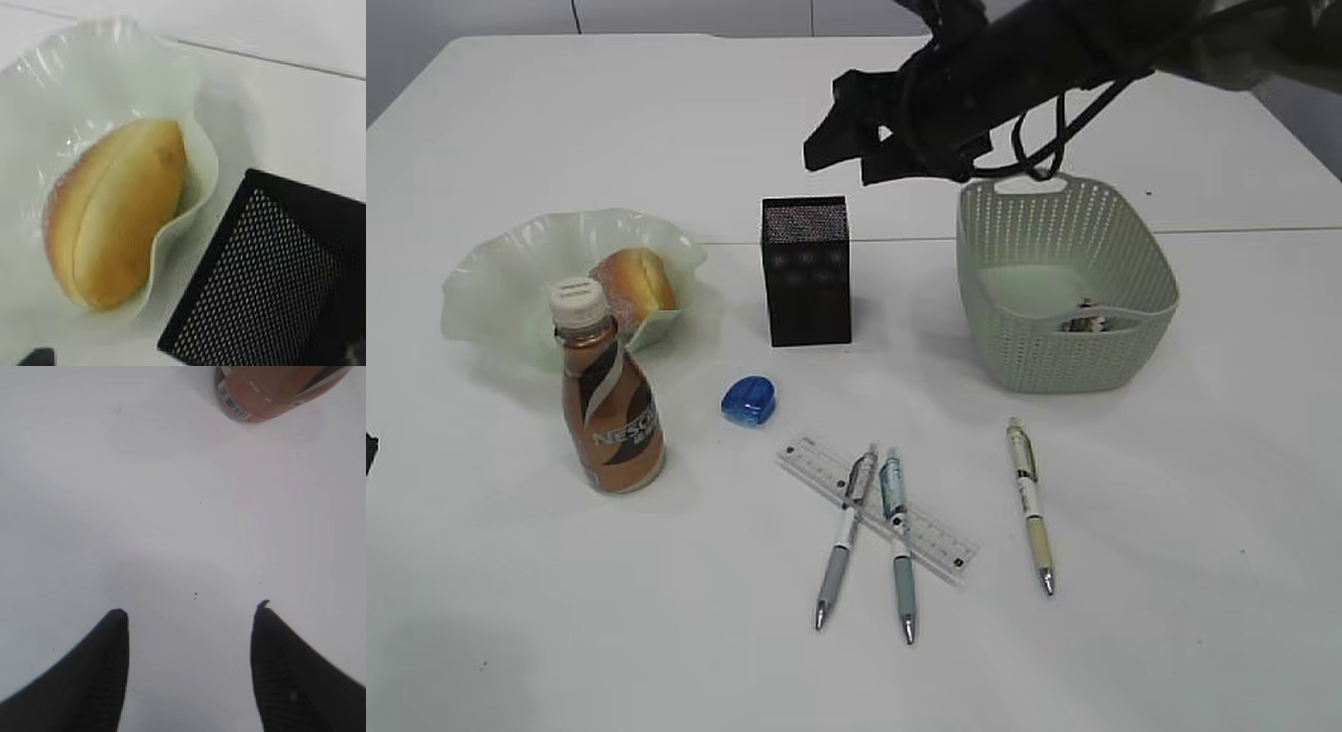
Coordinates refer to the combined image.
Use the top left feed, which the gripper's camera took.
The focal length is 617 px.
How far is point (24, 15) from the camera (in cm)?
52.7
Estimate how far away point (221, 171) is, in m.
0.361
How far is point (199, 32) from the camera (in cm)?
41.0
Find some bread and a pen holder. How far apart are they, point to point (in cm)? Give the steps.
Bread: pixel (111, 214), depth ≈ 30.3 cm
Pen holder: pixel (299, 297), depth ≈ 26.4 cm
Gap in the image plane ≈ 9.4 cm
Depth gap = 30.3 - 26.4 = 3.9 cm
Straight-line distance = √(gap in the image plane² + depth gap²) = √(9.4² + 3.9²) = 10.2 cm
